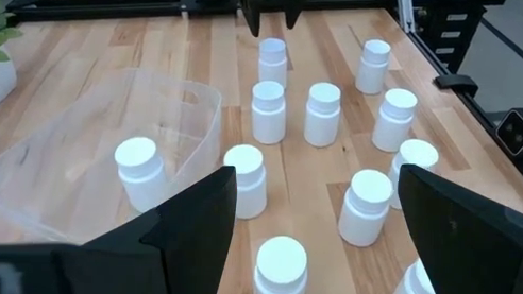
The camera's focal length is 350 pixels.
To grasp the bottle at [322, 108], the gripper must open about 39 millimetres.
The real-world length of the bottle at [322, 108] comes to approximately 78 millimetres.
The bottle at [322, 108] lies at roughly 388 millimetres from the camera.
